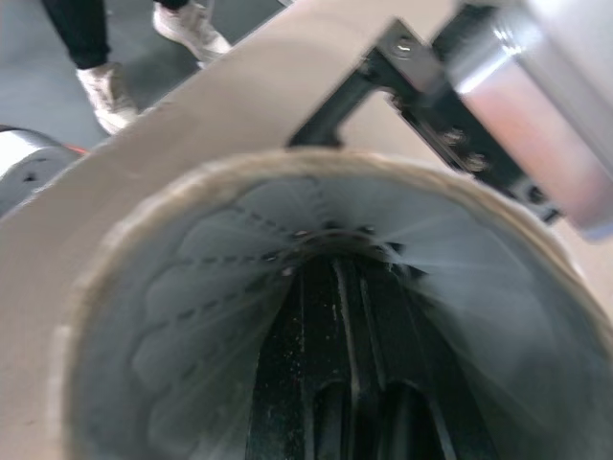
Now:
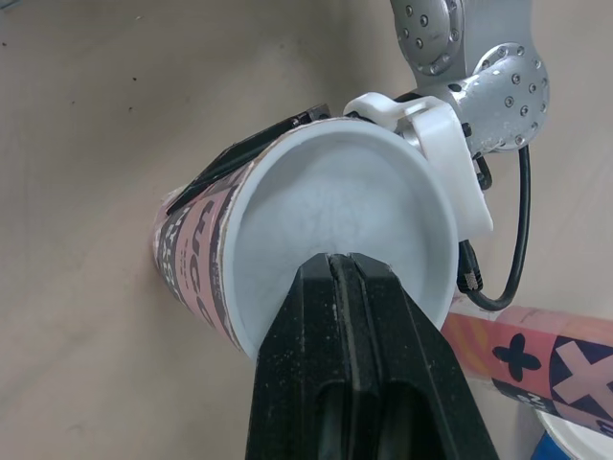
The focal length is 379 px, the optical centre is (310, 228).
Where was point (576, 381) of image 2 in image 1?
out of view
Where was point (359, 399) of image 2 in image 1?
on the gripper
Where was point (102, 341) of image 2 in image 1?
out of view
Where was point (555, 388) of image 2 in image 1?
out of view
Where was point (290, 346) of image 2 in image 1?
on the gripper
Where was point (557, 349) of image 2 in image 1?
out of view
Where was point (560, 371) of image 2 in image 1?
out of view
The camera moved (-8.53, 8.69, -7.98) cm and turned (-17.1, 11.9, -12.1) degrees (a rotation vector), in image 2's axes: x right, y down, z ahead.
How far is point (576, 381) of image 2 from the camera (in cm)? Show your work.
Same point in image 1: out of view, so can't triangulate
Depth ≈ 21.1 cm
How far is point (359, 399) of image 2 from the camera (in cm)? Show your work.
Same point in image 1: it moves with the camera, so can't triangulate
Depth ≈ 5.7 cm
